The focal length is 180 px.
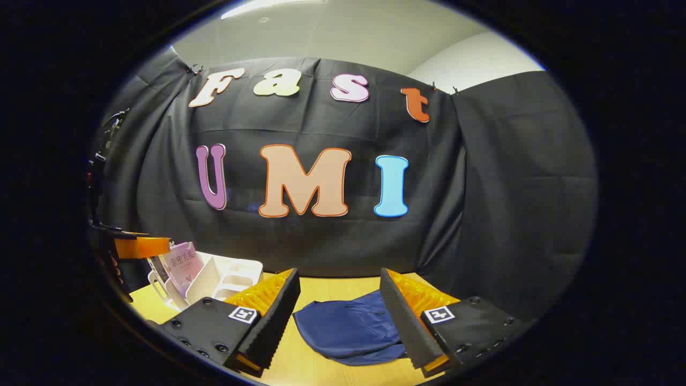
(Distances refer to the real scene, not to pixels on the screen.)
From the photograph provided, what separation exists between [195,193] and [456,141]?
134.1 cm

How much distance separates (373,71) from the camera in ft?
2.203

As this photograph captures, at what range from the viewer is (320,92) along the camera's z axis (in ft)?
2.032

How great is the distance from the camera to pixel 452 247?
75.1cm

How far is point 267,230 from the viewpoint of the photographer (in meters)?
0.637

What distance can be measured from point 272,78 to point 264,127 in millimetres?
317

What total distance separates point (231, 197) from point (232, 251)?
0.281 m

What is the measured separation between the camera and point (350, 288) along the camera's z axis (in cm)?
60.5

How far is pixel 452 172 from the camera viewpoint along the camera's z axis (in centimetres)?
76.0

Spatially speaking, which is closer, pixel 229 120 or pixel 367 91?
pixel 229 120

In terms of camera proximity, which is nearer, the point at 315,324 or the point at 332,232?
the point at 315,324

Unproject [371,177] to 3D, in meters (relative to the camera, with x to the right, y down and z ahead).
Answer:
(0.120, -0.094, 0.699)

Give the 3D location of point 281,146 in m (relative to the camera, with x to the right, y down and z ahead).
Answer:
(-0.235, -0.223, 0.605)

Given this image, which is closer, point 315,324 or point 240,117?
point 315,324

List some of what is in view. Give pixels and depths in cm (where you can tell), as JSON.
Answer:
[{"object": "wooden table", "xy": [332, 287], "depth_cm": 61.0}, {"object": "pink book", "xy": [181, 265]}, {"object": "dark blue schoolbag", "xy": [348, 324], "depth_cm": 36.5}, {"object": "bookshelf", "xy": [214, 279], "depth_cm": 36.0}]

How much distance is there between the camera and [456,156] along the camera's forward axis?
76.3 cm

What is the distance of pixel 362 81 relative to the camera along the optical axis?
65.8 centimetres

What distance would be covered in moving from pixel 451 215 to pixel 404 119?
0.587m
